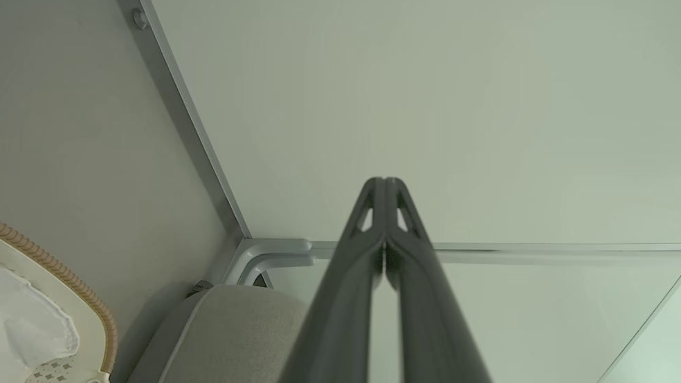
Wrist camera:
> How far is the spot at pixel (x=11, y=74) located from the spot at pixel (x=585, y=222)?
A) 81.8 inches
B) 10.1 inches
C) 40.7 inches
D) 20.3 inches
C)
> What's the 3D distance the spot at pixel (x=97, y=222) to the spot at pixel (x=131, y=135)?
A) 6.5 inches
B) 1.7 inches
C) 3.3 inches
A)
> How much farther into the scene does the spot at pixel (x=302, y=213) lie than the spot at pixel (x=112, y=379)?
A) 9.3 inches
B) 19.0 inches
A)
